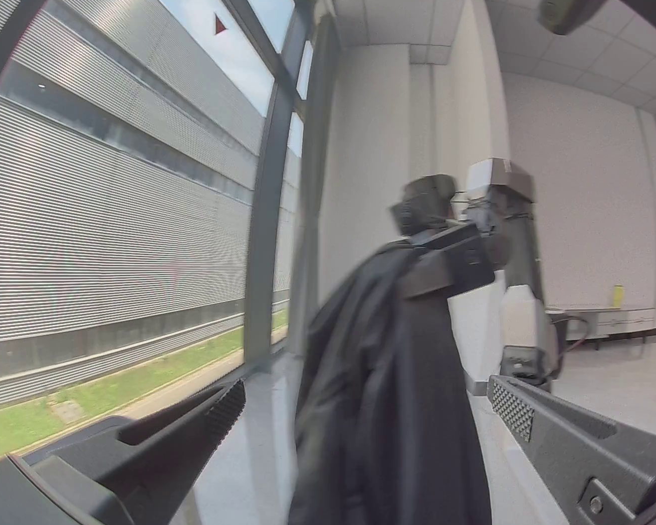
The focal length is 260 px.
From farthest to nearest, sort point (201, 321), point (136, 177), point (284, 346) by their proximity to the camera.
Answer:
point (284, 346)
point (201, 321)
point (136, 177)

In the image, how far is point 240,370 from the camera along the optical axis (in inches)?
48.99

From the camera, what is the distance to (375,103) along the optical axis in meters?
1.98

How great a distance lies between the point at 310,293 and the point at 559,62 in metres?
3.54

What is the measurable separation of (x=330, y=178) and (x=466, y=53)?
5.042 ft

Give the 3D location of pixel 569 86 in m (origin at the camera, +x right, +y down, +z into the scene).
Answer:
(2.861, -2.139, 1.935)

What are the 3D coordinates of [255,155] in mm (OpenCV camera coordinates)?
(-417, -596, 1402)

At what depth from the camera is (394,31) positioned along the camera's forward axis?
182.9 centimetres

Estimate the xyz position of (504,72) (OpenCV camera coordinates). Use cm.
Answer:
(195.6, -217.8, 212.3)

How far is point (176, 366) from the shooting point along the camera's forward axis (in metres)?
0.93

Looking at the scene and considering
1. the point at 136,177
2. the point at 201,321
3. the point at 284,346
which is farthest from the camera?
the point at 284,346

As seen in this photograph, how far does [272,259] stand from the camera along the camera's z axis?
1.47 meters

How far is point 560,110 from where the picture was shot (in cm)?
197.7

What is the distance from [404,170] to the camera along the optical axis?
1.90 m

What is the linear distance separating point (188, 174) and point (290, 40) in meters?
1.42

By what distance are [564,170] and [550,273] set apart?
1.13 meters

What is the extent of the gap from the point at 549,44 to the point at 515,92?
2.175 feet

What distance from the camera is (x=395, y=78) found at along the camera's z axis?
1958 millimetres

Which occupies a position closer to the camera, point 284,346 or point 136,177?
point 136,177

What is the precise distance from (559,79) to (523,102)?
73.1 centimetres

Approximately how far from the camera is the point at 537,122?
204.8 cm

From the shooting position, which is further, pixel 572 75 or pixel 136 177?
pixel 572 75
